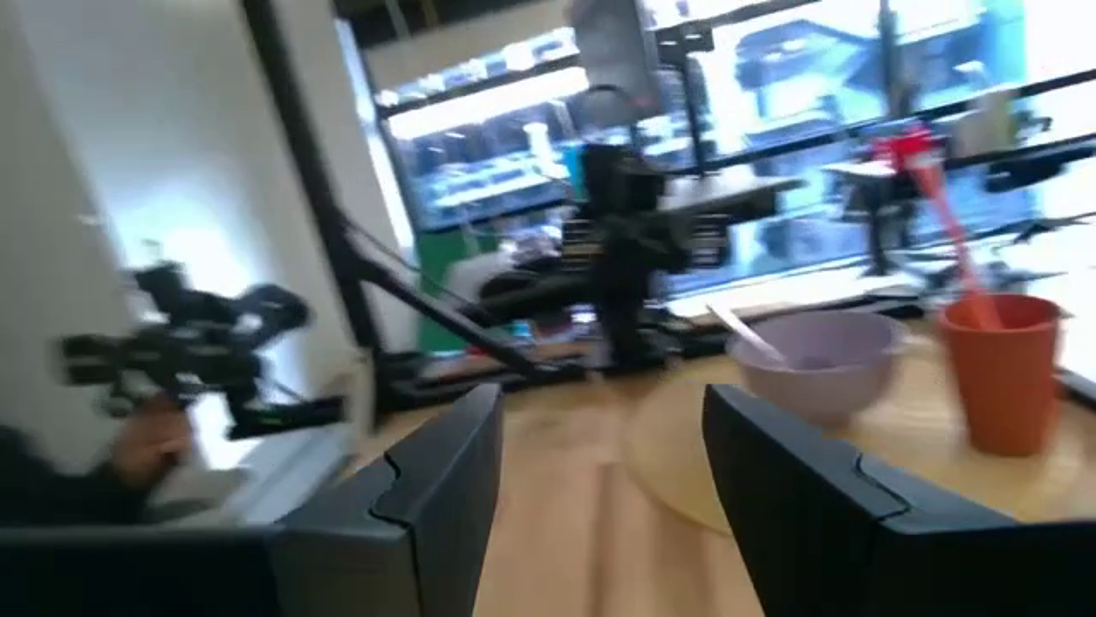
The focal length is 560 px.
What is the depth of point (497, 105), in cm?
342.9
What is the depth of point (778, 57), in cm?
308.6
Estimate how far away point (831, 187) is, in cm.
321.6
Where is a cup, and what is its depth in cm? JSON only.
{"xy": [999, 359], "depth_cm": 39.1}
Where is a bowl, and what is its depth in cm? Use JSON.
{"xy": [839, 345], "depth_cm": 55.9}
